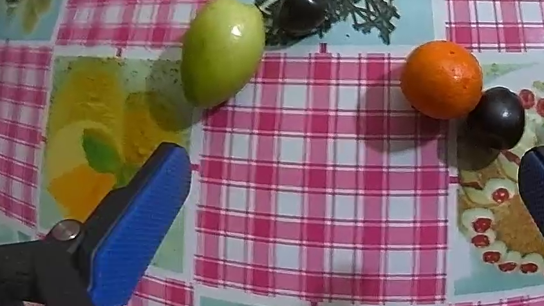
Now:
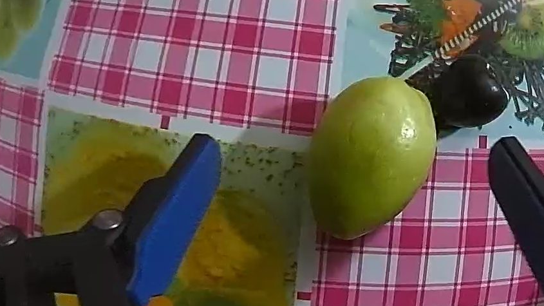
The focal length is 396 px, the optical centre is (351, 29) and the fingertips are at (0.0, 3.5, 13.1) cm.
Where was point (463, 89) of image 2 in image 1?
[287, 3]
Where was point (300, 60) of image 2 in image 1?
[199, 3]
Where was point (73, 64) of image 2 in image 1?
[70, 27]
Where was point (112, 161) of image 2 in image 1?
[88, 83]
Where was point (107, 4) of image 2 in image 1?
out of view
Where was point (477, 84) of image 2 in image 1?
out of view
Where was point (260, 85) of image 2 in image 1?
[174, 22]
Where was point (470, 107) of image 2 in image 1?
[293, 15]
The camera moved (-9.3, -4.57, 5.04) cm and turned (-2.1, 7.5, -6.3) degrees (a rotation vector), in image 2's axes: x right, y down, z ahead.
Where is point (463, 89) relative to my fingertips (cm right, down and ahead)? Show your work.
In image 1: (287, 3)
Lens distortion: small
With the camera's turn undone = (287, 3) rotated by (2.1, -7.5, 6.3) degrees = (236, -23)
Disparity in x = 236 - 463 = -227 px
Pixels from centre = 236 - 351 = -115 px
Depth = (focal length * move right - pixels from centre * move ahead) / disparity = (396 * (-9.3) - (-115) * 5.04) / (-227) = (-3682.8 - (-579.6)) / (-227) = -3103.2 / (-227) = 13.7 cm
Right of the camera ~ 4.0 cm
Down from the camera ~ 2.2 cm
Offset = (right, down, depth) - fingertips = (4.0, 2.2, 13.7) - (0.0, 3.5, 13.1) = (4.0, -1.3, 0.6) cm
If I closed now, would that point be between the fingertips? maybe
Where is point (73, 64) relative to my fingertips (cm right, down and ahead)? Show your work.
In image 1: (70, 27)
Lens distortion: too large to triangulate
Estimated depth ~ 13.9 cm
Right of the camera ~ -12.0 cm
Down from the camera ~ 1.5 cm
Offset = (right, down, depth) - fingertips = (-12.0, 1.5, 13.9) - (0.0, 3.5, 13.1) = (-12.0, -2.0, 0.8) cm
If I closed now, would that point be between the fingertips? no
